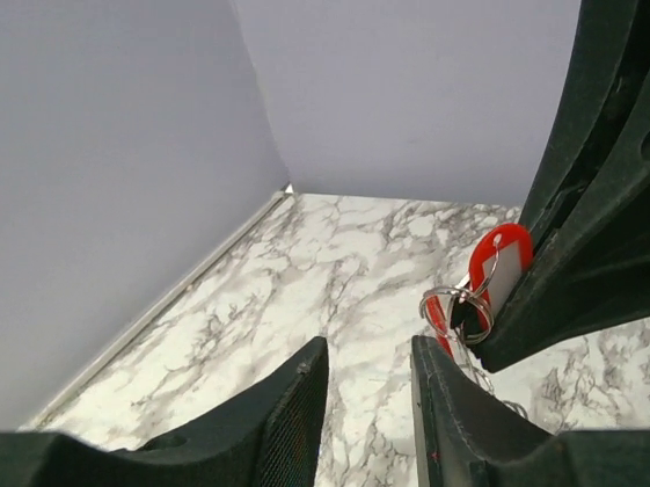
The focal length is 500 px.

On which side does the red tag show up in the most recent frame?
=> right
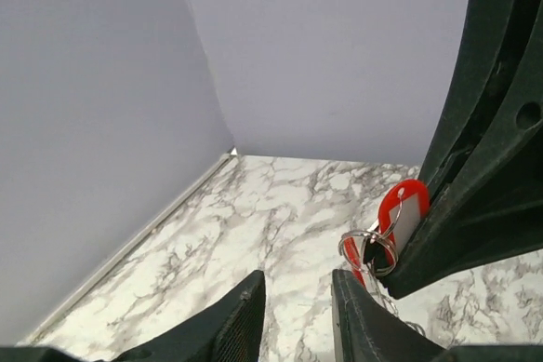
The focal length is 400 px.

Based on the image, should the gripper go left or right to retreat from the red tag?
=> left
